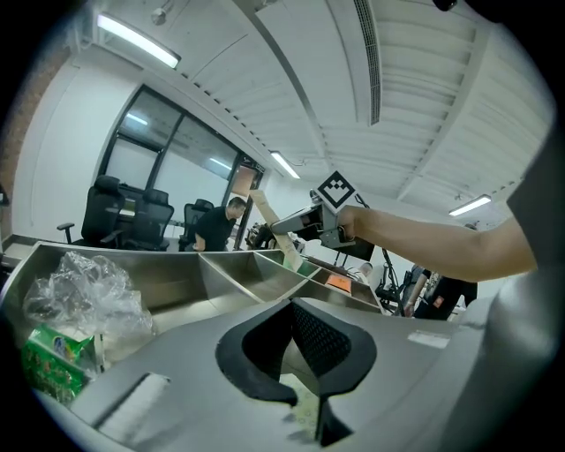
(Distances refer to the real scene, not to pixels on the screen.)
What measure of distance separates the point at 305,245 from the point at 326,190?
355.6cm

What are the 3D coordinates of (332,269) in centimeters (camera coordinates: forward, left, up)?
(78.9, -30.4, -26.7)

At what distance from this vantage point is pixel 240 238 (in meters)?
3.88

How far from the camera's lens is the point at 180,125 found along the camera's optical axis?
1.73 meters

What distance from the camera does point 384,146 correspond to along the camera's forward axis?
1.64 metres

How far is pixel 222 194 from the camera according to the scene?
9.998 feet

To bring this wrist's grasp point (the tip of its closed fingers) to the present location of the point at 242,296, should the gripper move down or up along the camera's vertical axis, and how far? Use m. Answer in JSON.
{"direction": "down", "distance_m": 0.065}

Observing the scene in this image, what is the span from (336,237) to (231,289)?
0.745 ft

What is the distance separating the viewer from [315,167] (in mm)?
3269

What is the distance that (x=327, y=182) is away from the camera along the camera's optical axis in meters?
0.23

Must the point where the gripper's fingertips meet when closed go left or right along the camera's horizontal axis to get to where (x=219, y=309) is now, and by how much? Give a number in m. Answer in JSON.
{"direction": "left", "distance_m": 0.145}

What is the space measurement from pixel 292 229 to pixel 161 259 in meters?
0.28

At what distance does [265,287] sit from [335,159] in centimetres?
299.7

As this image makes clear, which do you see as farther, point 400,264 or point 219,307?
point 400,264

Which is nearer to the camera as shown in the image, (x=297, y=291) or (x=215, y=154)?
(x=297, y=291)

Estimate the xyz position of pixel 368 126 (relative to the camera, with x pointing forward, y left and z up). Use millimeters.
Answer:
(1150, -963, 1147)

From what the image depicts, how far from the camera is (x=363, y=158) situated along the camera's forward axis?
2.19m

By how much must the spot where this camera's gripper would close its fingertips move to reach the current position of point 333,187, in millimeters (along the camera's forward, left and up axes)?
(118, -82, 125)

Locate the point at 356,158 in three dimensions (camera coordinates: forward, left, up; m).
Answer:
(2.287, -1.436, 1.370)

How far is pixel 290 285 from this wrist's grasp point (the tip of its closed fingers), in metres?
0.29

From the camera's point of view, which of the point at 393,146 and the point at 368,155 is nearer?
the point at 393,146

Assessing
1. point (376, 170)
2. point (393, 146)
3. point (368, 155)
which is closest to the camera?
point (393, 146)

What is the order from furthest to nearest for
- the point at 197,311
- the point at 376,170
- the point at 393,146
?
the point at 376,170, the point at 393,146, the point at 197,311

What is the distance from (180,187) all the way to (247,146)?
5.681ft

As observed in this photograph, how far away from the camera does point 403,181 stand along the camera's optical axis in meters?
2.27

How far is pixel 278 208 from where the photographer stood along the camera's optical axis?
13.906 feet

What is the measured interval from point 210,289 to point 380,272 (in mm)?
3840
